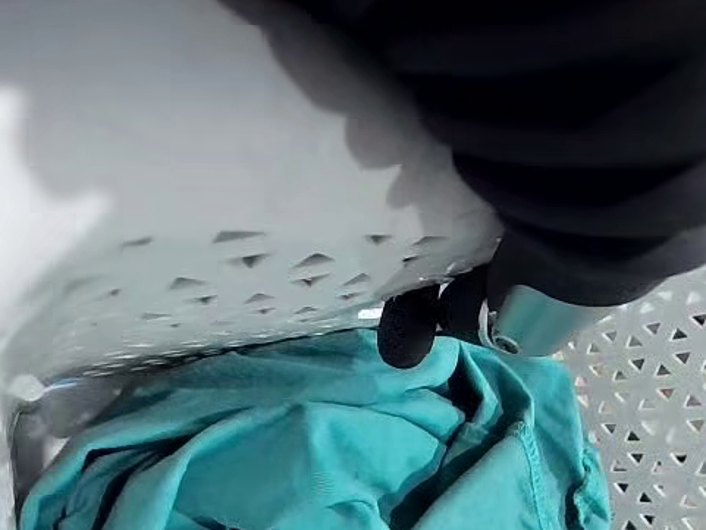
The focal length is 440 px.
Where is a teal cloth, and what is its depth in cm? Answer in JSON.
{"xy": [329, 518], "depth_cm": 13.8}
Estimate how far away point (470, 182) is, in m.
0.065
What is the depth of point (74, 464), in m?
0.134
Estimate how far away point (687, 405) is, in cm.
19.1
